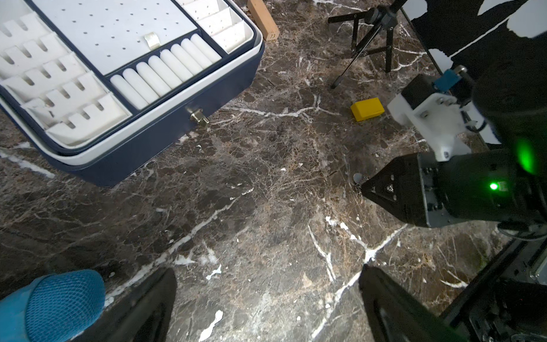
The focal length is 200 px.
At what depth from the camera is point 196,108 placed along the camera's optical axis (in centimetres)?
21.5

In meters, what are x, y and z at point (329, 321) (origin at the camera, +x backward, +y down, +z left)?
(-0.241, 0.167, -0.067)

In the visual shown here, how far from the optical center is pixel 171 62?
0.187 meters

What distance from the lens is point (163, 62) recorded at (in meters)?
0.185

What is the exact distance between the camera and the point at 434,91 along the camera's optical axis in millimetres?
203

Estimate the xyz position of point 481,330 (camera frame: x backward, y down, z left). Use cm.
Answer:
(-29.9, 21.3, -29.8)

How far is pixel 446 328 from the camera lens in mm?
64

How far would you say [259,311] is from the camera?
0.219 metres

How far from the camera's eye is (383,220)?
0.309 metres

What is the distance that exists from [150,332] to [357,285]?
0.257 meters

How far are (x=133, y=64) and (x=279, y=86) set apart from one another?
0.200 meters

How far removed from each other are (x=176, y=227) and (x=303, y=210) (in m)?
0.156

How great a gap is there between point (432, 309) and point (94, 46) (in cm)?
49.6

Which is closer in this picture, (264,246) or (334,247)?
(264,246)

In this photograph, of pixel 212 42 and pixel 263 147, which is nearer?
pixel 212 42

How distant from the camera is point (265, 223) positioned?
0.810ft

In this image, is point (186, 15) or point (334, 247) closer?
point (186, 15)

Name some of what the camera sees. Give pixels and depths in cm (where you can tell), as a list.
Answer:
- chain [358, 180]
- box [173, 127]: 20.7 cm
- yellow block [368, 108]: 34.9 cm
